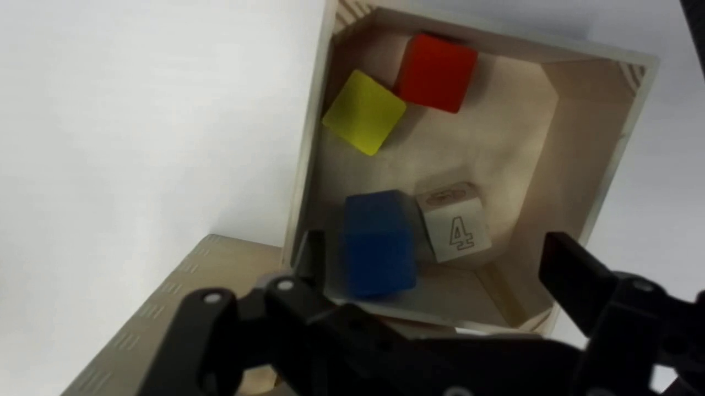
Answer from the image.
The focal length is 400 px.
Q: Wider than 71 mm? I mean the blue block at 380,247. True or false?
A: False.
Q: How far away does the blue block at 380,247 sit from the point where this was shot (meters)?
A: 0.182 m.
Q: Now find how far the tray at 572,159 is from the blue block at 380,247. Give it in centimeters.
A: 10.4 cm.
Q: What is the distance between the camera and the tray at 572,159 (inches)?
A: 7.7 in.
